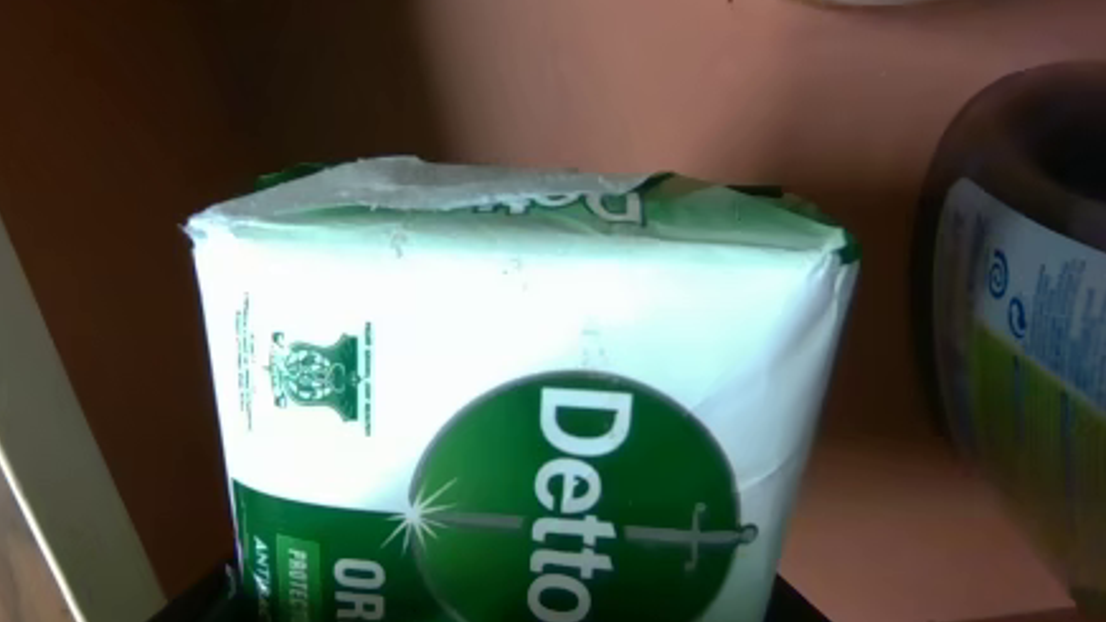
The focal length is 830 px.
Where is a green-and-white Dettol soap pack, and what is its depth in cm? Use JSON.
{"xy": [523, 349], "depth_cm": 6.3}
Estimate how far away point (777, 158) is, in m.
0.16
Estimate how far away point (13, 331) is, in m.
0.10
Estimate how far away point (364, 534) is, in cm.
7.0
